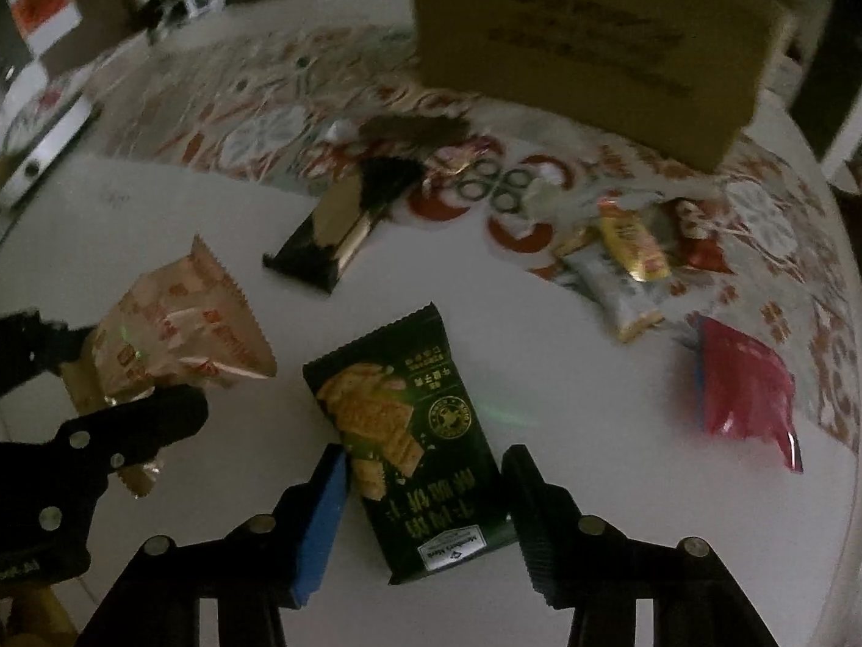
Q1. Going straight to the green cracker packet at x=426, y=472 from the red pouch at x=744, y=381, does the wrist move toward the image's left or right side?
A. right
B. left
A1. B.

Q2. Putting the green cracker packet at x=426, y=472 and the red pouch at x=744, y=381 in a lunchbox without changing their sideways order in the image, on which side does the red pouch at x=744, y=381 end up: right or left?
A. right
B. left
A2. A.

